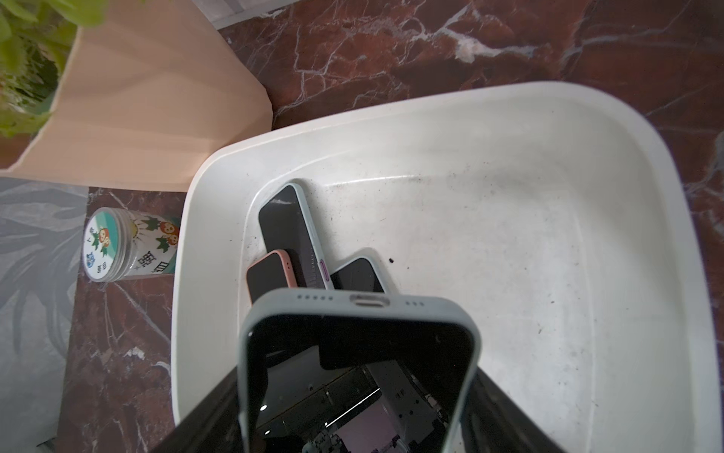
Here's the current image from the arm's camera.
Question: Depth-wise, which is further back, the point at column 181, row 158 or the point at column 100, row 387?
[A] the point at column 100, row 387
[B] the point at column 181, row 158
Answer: A

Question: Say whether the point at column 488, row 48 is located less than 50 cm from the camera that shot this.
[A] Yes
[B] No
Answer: A

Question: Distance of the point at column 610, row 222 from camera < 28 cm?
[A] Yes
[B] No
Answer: A

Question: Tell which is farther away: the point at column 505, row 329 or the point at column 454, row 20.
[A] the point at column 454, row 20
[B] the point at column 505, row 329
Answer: A

